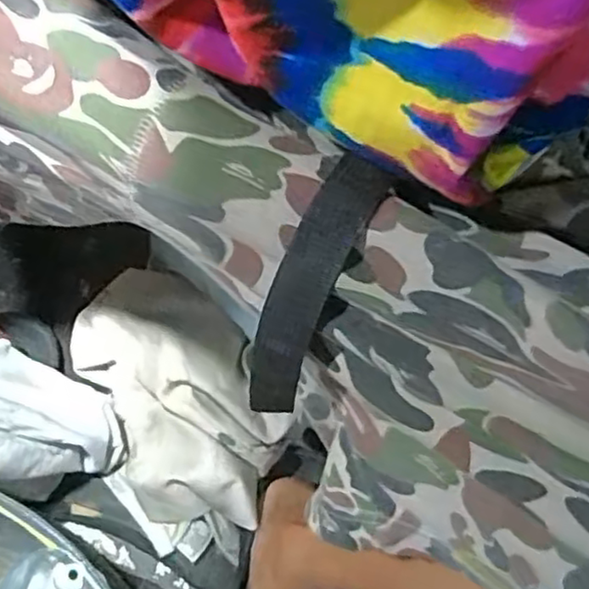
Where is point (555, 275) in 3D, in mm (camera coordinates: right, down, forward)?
(107, -7, 289)

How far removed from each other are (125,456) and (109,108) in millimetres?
422

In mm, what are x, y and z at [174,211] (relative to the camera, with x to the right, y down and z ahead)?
(-54, -37, 301)

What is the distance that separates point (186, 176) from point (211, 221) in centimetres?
2.2

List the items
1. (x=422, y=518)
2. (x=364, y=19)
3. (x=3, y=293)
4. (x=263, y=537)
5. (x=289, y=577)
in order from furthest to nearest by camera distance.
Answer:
(x=3, y=293) > (x=263, y=537) > (x=289, y=577) > (x=422, y=518) > (x=364, y=19)

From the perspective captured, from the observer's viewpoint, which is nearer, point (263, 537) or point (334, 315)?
point (334, 315)

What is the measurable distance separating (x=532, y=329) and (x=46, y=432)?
0.419 metres

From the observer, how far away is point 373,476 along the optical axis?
0.346 meters

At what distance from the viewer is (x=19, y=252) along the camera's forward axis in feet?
2.348

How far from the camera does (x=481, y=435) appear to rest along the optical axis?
26.7 centimetres

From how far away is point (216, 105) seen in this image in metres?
0.297

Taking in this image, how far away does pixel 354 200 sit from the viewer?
273 millimetres

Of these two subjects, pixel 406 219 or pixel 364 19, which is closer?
pixel 364 19

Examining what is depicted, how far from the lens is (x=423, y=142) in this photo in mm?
249

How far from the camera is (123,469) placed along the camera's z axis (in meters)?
0.645

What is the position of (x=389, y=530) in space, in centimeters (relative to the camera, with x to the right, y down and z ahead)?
(5.0, 12.6, 35.9)

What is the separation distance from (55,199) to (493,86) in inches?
9.75

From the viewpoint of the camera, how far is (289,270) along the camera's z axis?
273 millimetres

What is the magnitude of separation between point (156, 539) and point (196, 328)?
202mm

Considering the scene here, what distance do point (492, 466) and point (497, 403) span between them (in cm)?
2.5

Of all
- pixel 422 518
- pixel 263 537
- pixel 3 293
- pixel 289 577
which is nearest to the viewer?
pixel 422 518

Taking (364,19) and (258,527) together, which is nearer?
(364,19)

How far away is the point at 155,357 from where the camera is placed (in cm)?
59.0
